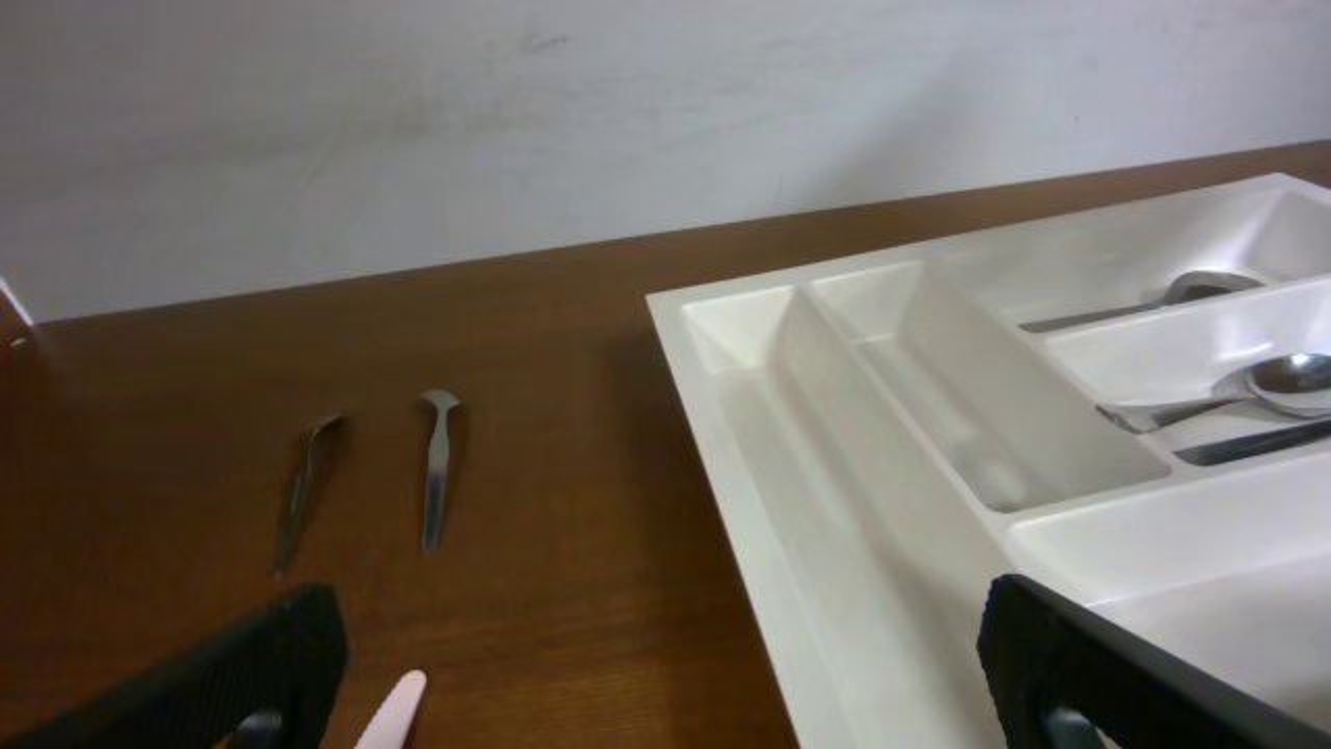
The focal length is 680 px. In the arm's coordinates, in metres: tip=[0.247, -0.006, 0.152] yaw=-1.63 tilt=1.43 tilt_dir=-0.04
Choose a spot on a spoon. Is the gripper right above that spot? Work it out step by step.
Spoon: at (1282, 383)
Where the gripper would land: below the image
Gap right in the image ~ 0.305 m
Gap up in the image ~ 0.228 m
Image right, in the arm's axes = (cos(yaw), sin(yaw)) = (cos(-1.63), sin(-1.63)) = (-0.059, -0.998)
Image up, in the arm's axes = (-sin(yaw), cos(yaw)) = (0.998, -0.059)
Move = gap right * image right + gap up * image up = 0.305 * (-0.059, -0.998) + 0.228 * (0.998, -0.059) = (0.210, -0.318) m
Target = tip + move = (0.247, -0.006) + (0.210, -0.318) = (0.457, -0.324) m
Length of the move = sqrt(0.210**2 + (-0.318)**2) = 0.381 m
Lined up (within 0.02 m)? 0.381 >= 0.02, so no
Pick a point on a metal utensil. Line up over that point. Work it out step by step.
Metal utensil: at (437, 469)
Where the gripper would land: below the image
Gap right in the image ~ -0.146 m
Gap up in the image ~ 0.220 m
Image right, in the arm's axes = (cos(yaw), sin(yaw)) = (cos(-1.63), sin(-1.63)) = (-0.059, -0.998)
Image up, in the arm's axes = (-sin(yaw), cos(yaw)) = (0.998, -0.059)
Move = gap right * image right + gap up * image up = -0.146 * (-0.059, -0.998) + 0.220 * (0.998, -0.059) = (0.228, 0.133) m
Target = tip + move = (0.247, -0.006) + (0.228, 0.133) = (0.475, 0.127) m
Length of the move = sqrt(0.228**2 + 0.133**2) = 0.264 m
Lined up before the move (within 0.02 m)? 0.264 >= 0.02, so no
